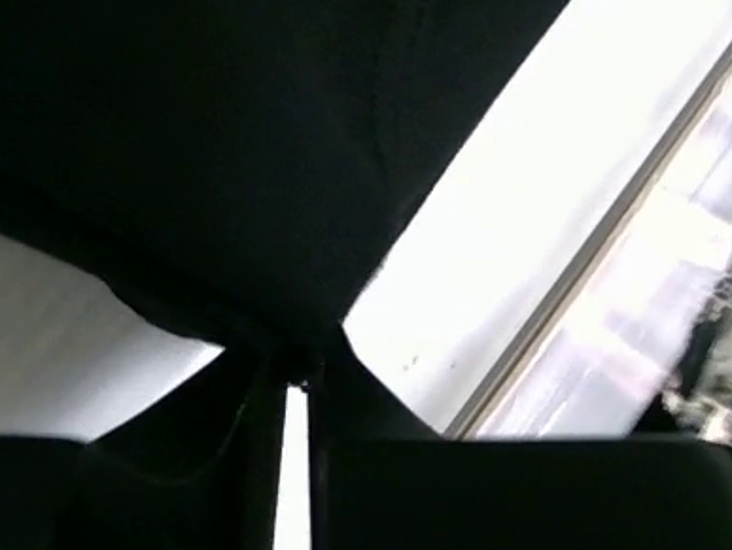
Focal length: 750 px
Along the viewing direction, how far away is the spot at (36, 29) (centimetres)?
9.3
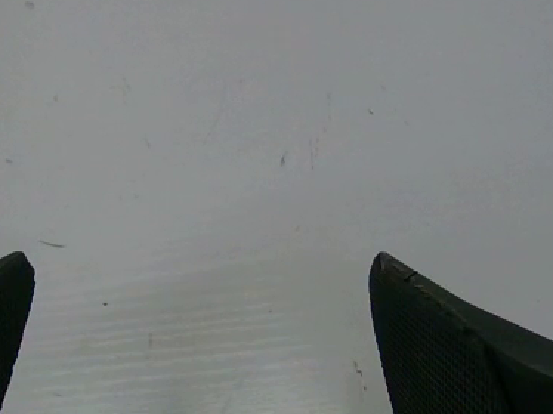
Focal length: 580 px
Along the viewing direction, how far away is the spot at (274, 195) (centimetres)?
26.5
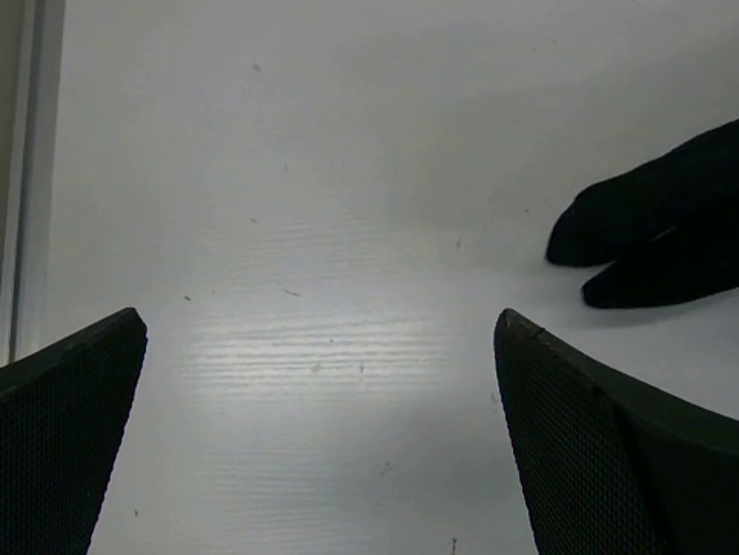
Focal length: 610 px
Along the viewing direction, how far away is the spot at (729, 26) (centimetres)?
42.5
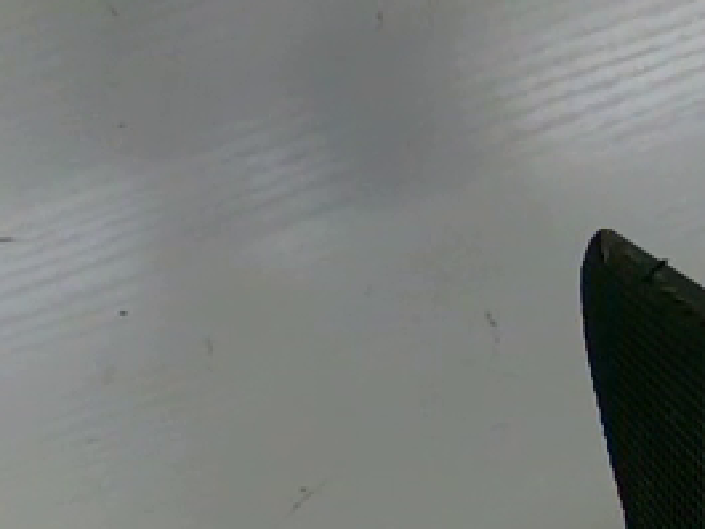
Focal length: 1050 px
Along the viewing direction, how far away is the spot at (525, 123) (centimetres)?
29.2
